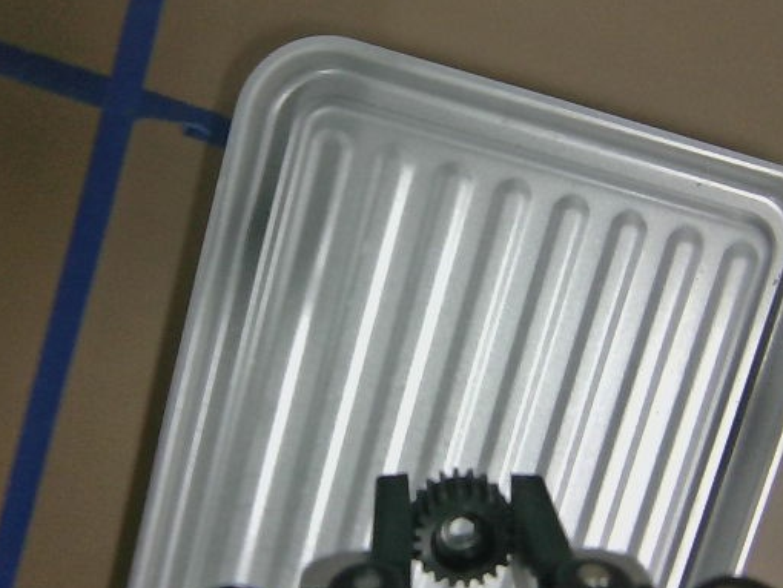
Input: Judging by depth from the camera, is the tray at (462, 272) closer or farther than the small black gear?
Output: farther
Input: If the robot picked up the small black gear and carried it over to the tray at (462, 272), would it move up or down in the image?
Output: up
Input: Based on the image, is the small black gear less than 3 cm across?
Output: Yes
